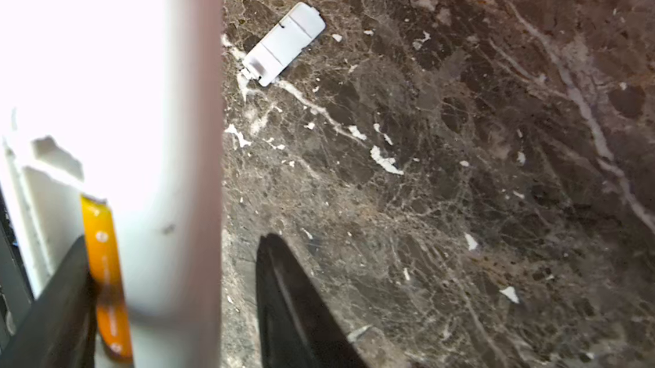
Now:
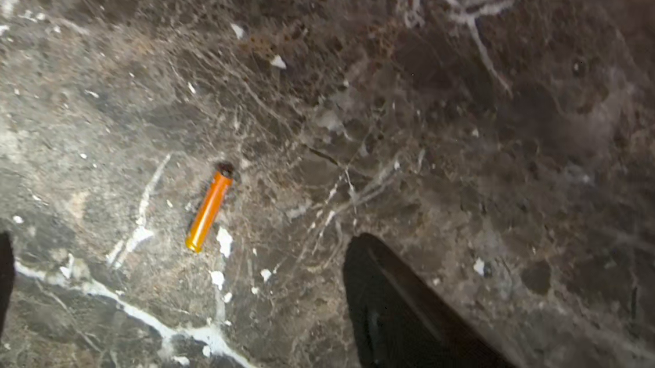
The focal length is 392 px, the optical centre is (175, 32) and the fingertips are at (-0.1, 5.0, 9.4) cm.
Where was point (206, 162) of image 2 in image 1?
[402, 354]
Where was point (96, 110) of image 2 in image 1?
[307, 250]
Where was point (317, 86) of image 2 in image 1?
[552, 340]
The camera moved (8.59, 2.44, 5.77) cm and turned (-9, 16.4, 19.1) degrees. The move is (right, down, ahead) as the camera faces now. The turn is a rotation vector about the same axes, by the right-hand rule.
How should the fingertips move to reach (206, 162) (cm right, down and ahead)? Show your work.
Same point in image 1: (402, 354)
Lens distortion: small
Corrected for the turn = (402, 354) rotated by (9, -16.4, -19.1) degrees = (321, 177)
Shift in x = 321 − 206 = 115 px
Pixels from centre = 321 − 175 = 146 px
Depth = (focal length × move right − pixels from centre × move ahead) ÷ shift = (392 × 8.59 − 146 × 5.77) ÷ 115 = (3367.28 − 842.42) ÷ 115 = 2524.86 ÷ 115 = 22.0 cm
Right of the camera ≈ 1.7 cm
Down from the camera ≈ 6.8 cm
Offset = (right, down, depth) − fingertips = (1.7, 6.8, 22.0) − (-0.1, 5.0, 9.4) = (1.8, 1.8, 12.6) cm
Is that point where the fingertips would close? no
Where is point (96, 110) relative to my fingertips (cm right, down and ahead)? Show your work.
Same point in image 1: (307, 250)
Lens distortion: small
Corrected for the turn = (307, 250) rotated by (9, -16.4, -19.1) degrees = (233, 135)
Shift in x = 233 − 96 = 137 px
Pixels from centre = 233 − 175 = 58 px
Depth = (focal length × move right − pixels from centre × move ahead) ÷ shift = (392 × 8.59 − 58 × 5.77) ÷ 137 = (3367.28 − 334.66) ÷ 137 = 3032.62 ÷ 137 = 22.1 cm
Right of the camera ≈ -4.5 cm
Down from the camera ≈ 4.1 cm
Offset = (right, down, depth) − fingertips = (-4.5, 4.1, 22.1) − (-0.1, 5.0, 9.4) = (-4.4, -0.9, 12.7) cm
Is that point where the fingertips would close? no
